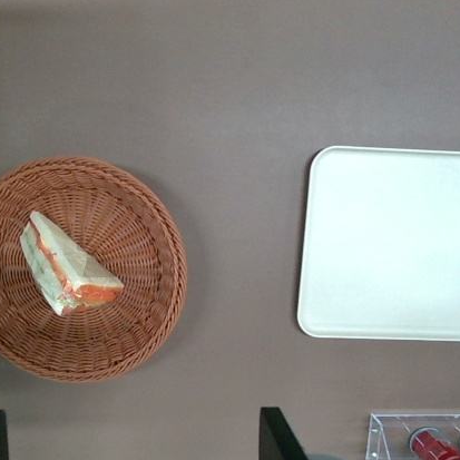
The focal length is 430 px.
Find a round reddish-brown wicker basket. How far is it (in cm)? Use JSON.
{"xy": [99, 203], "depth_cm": 56.9}
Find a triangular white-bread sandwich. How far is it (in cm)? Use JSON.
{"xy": [71, 280], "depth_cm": 48.0}
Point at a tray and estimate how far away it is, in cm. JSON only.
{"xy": [423, 241], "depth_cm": 60.0}
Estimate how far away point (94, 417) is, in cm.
65.0
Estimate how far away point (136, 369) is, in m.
0.635
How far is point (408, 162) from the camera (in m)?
0.578
